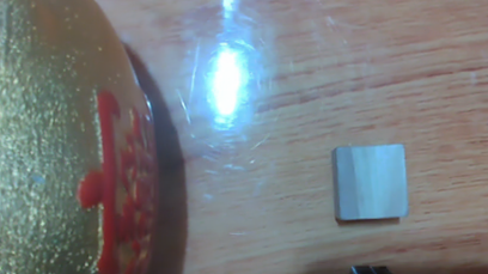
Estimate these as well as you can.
How far is the cube at x=371, y=182 away from the pig at x=8, y=140, in centimeters?
Approx. 13.3 centimeters.

Depth-wise, the pig at x=8, y=140 or the cube at x=371, y=182: which comes first?
The pig.

open gripper how much for the cube at x=371, y=182, in centimeters?
Approx. 2.9 centimeters.

